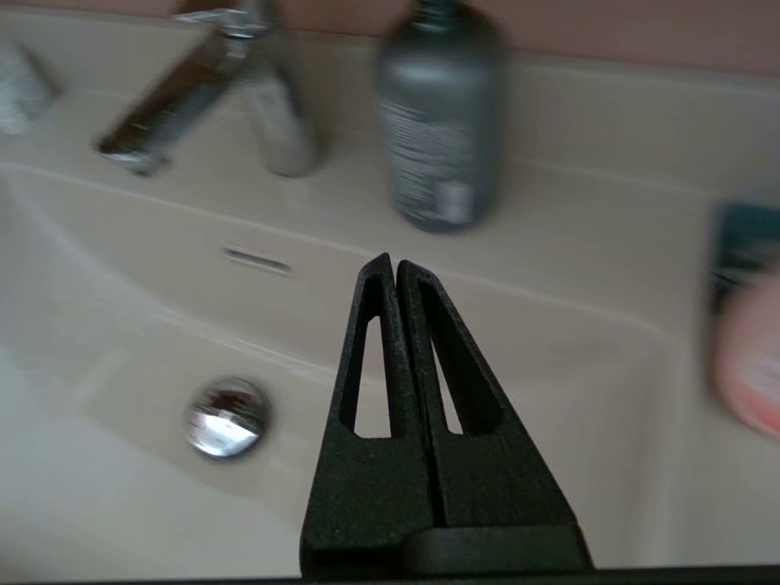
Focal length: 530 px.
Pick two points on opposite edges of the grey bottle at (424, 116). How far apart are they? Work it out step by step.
Physical span ≈ 6.6 cm
Opposite edges: (381, 116), (502, 116)
Apparent span = 502 - 381 = 121 px
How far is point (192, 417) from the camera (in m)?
0.428
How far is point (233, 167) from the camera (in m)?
0.434
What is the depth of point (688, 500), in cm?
29.2
